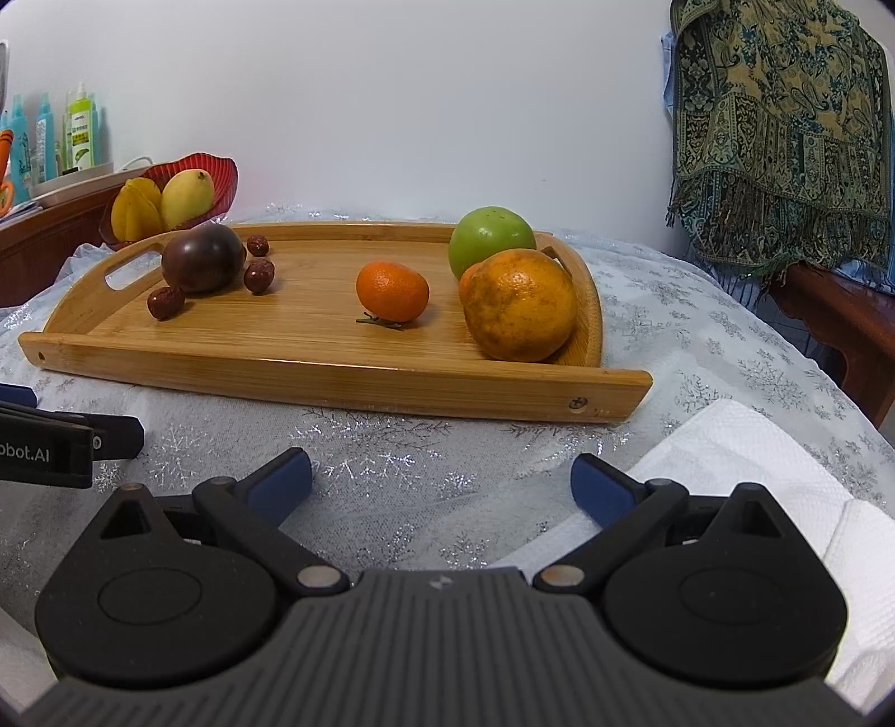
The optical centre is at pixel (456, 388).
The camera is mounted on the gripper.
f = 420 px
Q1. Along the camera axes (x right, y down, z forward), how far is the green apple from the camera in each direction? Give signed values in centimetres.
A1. (2.9, -7.8, 25.0)

